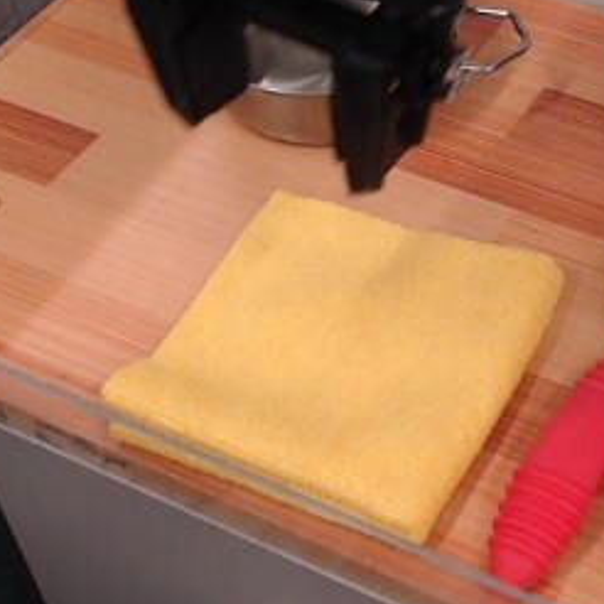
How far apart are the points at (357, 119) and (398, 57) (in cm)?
2.0
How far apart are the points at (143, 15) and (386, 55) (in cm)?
7.2
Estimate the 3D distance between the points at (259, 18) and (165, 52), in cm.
3.0
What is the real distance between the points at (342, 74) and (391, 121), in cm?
1.7
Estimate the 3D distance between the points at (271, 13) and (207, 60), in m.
0.039
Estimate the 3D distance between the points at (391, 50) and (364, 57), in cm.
0.6
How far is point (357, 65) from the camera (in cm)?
34.6
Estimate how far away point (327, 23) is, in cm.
35.7
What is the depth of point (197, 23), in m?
0.389
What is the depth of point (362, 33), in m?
0.349
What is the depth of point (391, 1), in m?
0.336
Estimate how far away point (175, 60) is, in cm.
38.2
